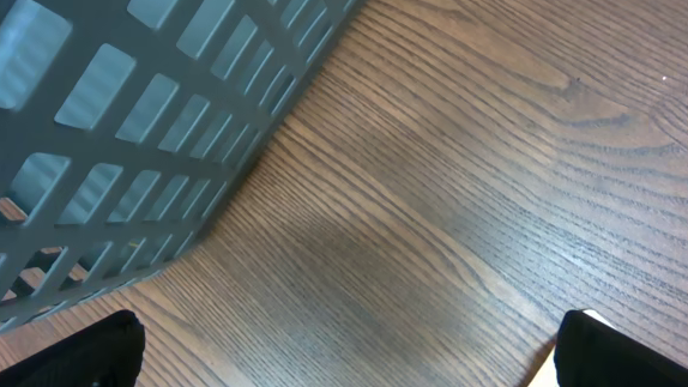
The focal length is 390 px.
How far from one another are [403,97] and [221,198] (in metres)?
0.136

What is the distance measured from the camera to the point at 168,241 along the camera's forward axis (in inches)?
8.41

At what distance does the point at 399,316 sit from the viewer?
247 mm

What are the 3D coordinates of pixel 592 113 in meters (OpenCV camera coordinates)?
(0.153, -0.049, 0.237)

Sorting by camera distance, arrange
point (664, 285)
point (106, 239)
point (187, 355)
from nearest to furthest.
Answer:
point (106, 239) → point (664, 285) → point (187, 355)

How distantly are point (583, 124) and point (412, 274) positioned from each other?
0.460ft

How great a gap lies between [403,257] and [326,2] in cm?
15.5

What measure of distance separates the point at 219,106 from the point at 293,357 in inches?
6.83

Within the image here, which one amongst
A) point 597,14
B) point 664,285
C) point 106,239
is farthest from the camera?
point 597,14

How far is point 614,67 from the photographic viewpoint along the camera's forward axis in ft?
0.779

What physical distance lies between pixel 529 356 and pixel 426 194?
11.5 centimetres

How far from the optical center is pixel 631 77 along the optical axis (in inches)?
9.25

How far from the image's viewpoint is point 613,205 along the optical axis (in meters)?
0.230

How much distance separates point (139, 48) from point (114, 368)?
8.6 centimetres

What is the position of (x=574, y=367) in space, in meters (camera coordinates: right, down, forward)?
(0.049, 0.037, 0.081)

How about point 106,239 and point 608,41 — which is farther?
point 608,41

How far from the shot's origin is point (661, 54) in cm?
23.3

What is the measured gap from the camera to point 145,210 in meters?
0.169

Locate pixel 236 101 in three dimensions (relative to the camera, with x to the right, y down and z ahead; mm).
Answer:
(-50, -43, 181)

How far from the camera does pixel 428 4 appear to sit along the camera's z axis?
0.265m

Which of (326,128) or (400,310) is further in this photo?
(326,128)

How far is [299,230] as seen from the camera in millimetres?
266

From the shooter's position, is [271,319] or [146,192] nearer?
[146,192]
